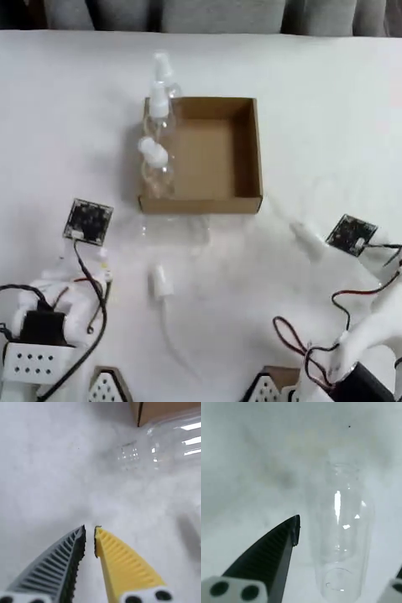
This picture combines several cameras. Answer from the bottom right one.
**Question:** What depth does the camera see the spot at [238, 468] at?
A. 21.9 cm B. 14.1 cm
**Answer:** B.

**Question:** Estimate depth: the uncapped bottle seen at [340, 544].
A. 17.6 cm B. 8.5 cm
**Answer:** A.

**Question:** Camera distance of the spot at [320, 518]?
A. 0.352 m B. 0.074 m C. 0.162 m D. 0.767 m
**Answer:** C.

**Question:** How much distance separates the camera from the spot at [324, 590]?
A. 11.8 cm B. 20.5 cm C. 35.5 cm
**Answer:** B.

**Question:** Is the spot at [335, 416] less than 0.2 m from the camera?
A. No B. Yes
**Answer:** B.

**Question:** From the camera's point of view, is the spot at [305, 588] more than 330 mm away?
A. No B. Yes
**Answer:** A.

